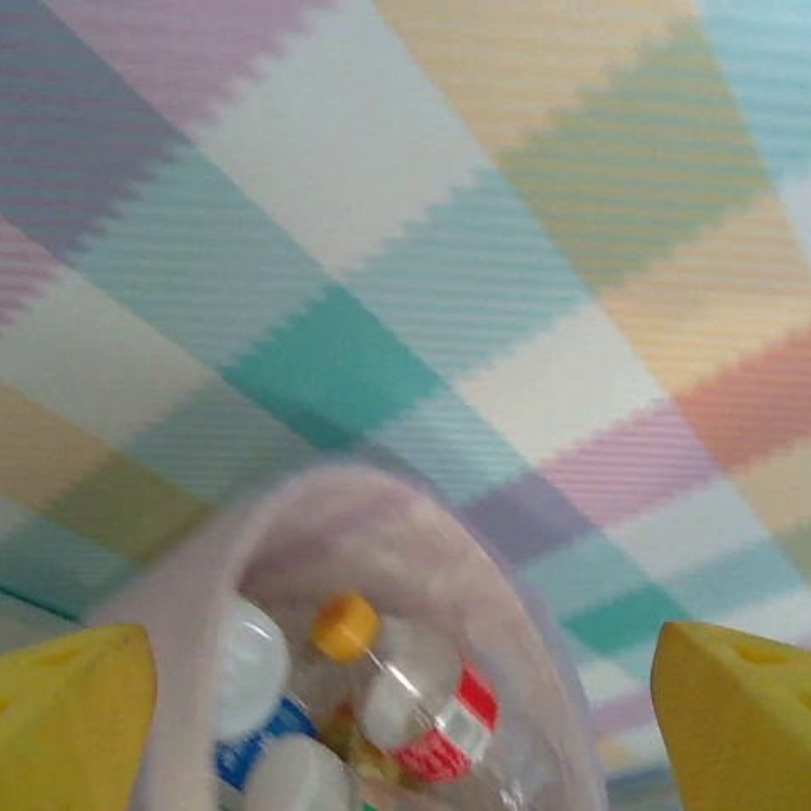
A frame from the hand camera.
> Camera view: the red label at column 446, row 751 left or right of the gripper?
(1) right
(2) left
1
> Camera view: the bin at column 348, row 524 left or right of the gripper?
(1) left
(2) right
1
> Vertical misalignment, gripper frame, to the red label at column 446, row 751: how much and which way?
(1) 210 mm down
(2) 210 mm up
1
> How far is the bin at column 348, row 524 beyond where the jaws currently end, along the gripper axis?
(1) 249 mm
(2) 367 mm
1
